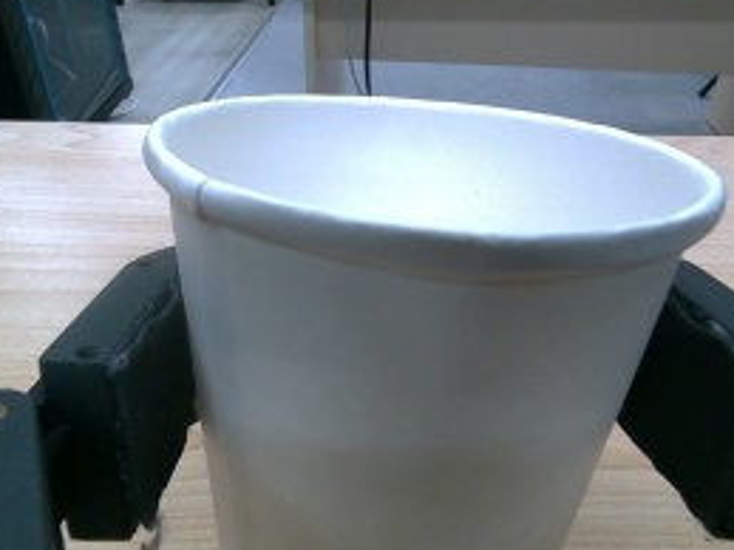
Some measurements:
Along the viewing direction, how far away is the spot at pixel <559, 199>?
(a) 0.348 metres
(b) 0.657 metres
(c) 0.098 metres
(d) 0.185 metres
(c)
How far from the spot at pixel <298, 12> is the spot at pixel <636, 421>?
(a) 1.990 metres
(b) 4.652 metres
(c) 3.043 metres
(c)
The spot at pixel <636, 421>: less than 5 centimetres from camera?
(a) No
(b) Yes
(a)
